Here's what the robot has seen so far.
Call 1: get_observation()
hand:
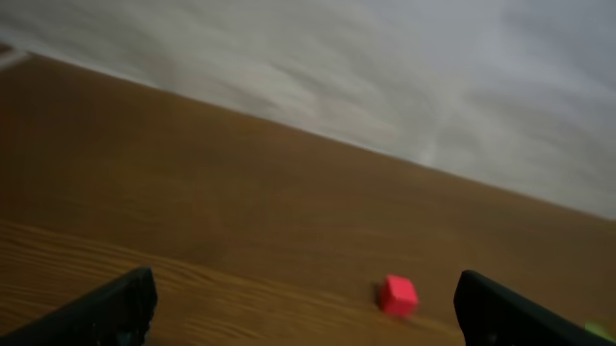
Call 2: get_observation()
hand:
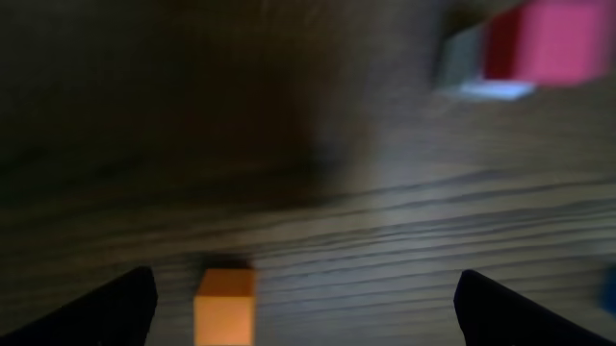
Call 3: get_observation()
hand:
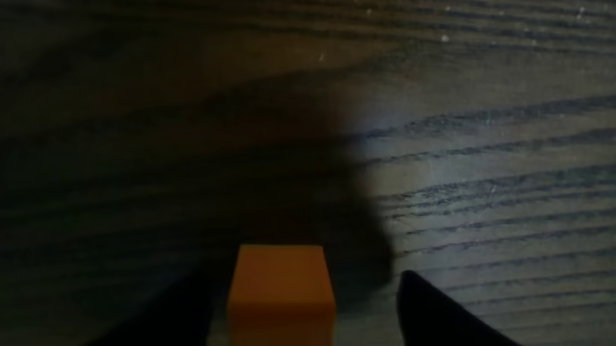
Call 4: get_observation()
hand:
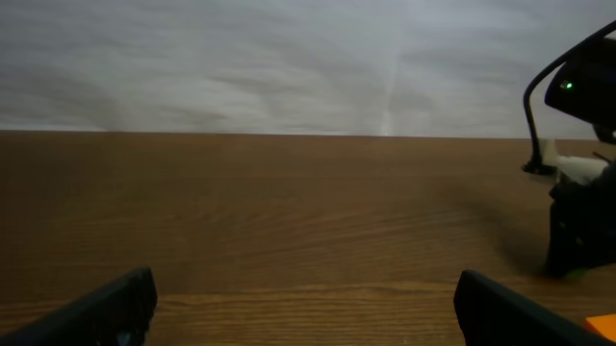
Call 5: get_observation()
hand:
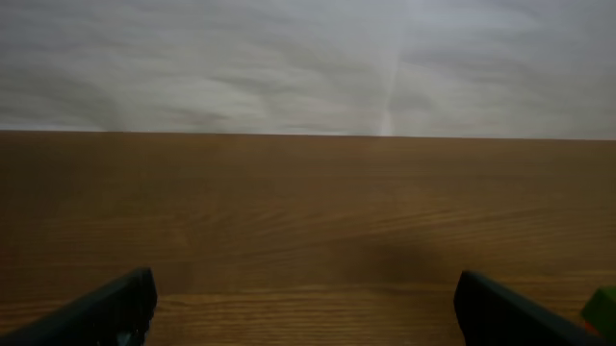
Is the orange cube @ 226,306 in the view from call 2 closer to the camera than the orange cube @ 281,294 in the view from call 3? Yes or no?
no

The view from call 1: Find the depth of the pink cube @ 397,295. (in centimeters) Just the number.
30.3

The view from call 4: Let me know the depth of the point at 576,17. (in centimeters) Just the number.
59.0

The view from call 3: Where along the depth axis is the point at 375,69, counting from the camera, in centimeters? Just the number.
8.0

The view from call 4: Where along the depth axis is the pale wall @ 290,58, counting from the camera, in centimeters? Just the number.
57.2

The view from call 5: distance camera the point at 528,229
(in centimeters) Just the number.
42.0

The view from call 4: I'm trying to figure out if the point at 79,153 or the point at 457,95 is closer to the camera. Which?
point at 79,153

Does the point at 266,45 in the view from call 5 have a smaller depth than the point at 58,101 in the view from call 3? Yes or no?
no

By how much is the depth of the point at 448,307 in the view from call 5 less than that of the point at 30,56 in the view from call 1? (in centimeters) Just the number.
27.2

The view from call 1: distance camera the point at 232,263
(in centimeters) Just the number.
31.1

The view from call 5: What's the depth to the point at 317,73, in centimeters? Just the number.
59.1

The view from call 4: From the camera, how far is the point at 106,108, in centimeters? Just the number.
57.6

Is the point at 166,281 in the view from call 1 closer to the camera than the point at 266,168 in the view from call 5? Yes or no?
yes

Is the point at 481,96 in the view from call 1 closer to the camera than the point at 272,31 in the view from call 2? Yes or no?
no

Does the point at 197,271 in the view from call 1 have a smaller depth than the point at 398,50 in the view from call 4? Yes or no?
yes

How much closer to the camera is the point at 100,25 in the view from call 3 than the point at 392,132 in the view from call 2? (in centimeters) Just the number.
8.1

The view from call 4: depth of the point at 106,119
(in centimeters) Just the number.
58.6

